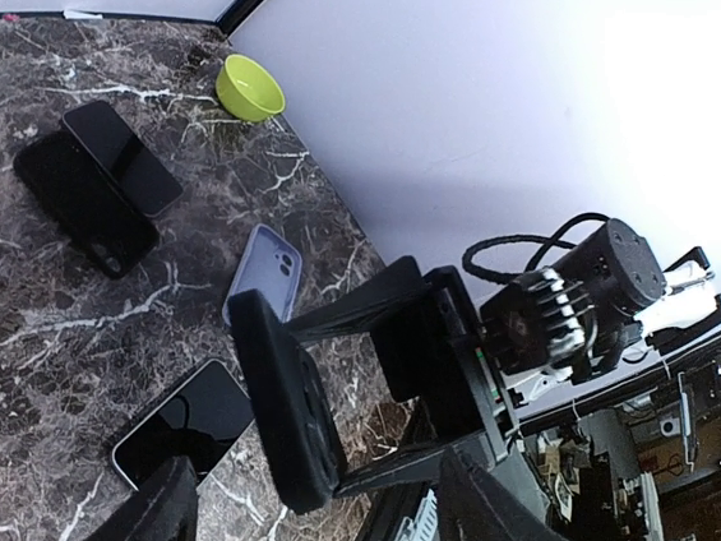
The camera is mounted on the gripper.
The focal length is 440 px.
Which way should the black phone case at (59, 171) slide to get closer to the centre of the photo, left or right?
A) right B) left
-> A) right
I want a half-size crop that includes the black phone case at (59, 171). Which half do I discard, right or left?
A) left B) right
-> B) right
